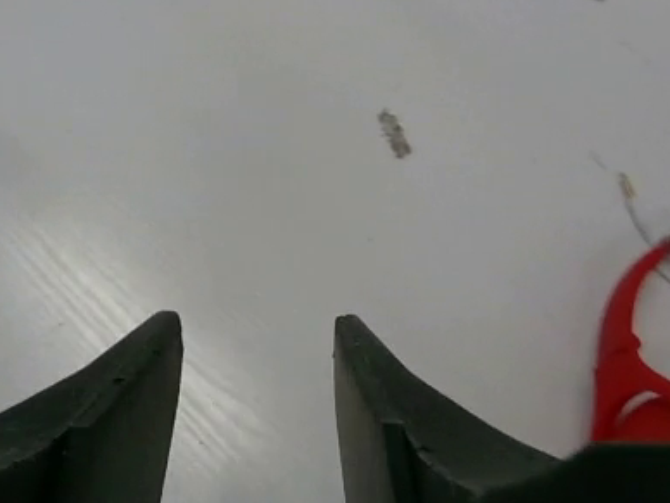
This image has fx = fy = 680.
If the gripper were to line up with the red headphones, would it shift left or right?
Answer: Aligning the TCP with the red headphones requires a shift to the right.
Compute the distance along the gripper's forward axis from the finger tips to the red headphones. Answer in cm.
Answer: The gripper's remaining advance to be level with the red headphones is 4.8 centimeters.
